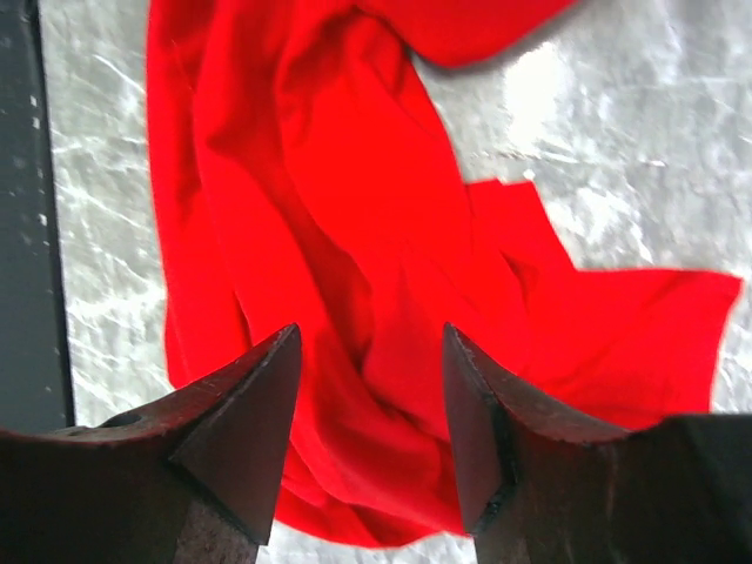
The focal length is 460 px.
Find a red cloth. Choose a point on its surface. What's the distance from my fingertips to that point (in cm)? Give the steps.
Where the fingertips would meet: pixel (368, 337), depth ~ 14.9 cm
Red cloth: pixel (317, 208), depth ~ 19.0 cm
Ahead = object depth - fingertip depth = 19.0 - 14.9 = 4.1 cm
Right of the fingertips ~ -2.2 cm
Down from the fingertips ~ -4.8 cm
Distance = sqrt(ahead**2 + right**2 + down**2) = sqrt(4.1**2 + (-2.2)**2 + (-4.8)**2) = 6.7 cm
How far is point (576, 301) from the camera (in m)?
0.219
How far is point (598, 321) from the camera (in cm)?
22.0
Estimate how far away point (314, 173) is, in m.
0.197
